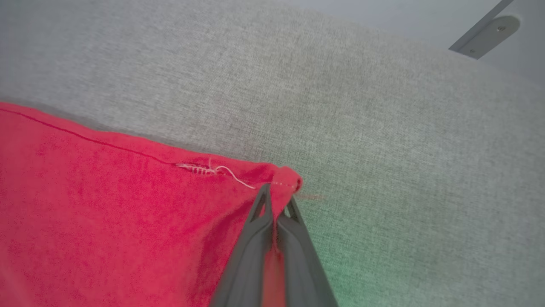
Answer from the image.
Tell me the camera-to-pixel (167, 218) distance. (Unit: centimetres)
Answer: ~11.8 centimetres
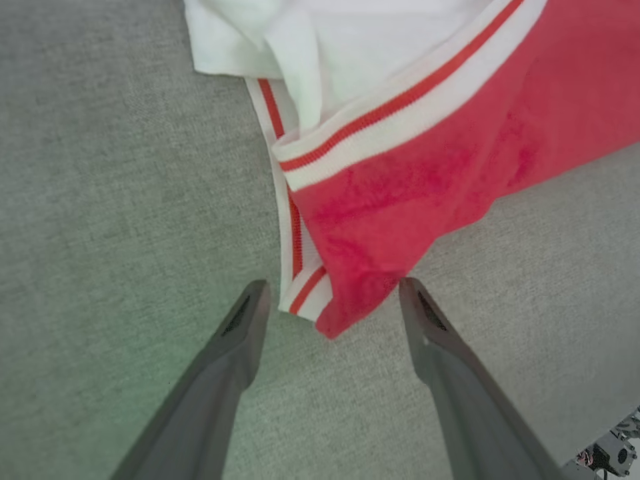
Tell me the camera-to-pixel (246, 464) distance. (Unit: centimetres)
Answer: ~12.1 centimetres
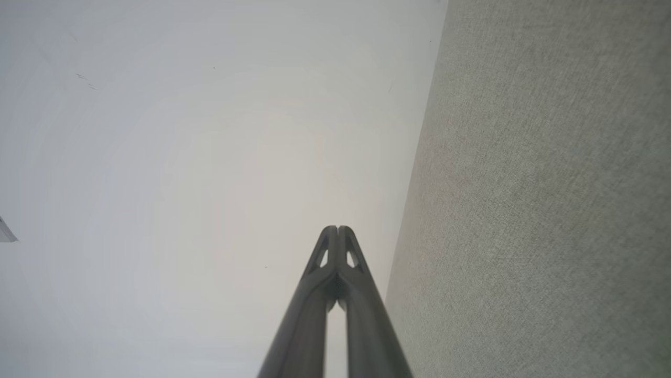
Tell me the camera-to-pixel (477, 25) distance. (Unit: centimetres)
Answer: ~22.4 centimetres
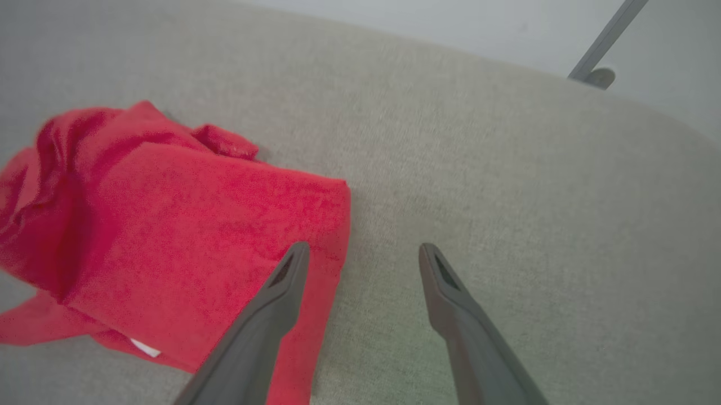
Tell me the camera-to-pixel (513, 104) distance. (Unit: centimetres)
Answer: ~28.5 centimetres
